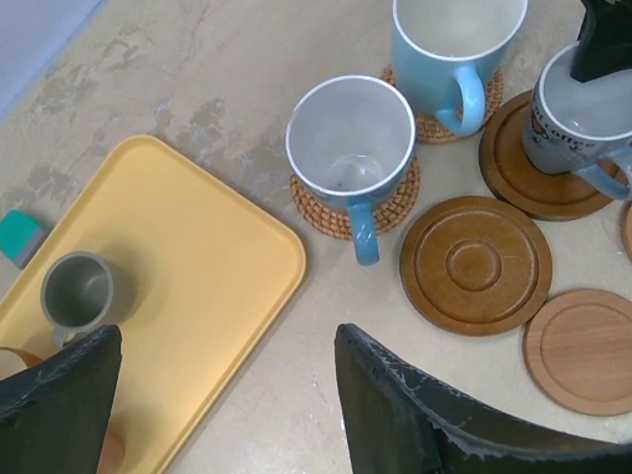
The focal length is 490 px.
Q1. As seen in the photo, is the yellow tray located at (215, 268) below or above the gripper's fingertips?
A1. Above

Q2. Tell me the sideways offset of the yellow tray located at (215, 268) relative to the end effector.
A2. 0.9 inches left

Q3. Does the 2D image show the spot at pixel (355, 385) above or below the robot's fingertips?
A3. Below

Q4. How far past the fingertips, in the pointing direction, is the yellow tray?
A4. Roughly 7.7 inches

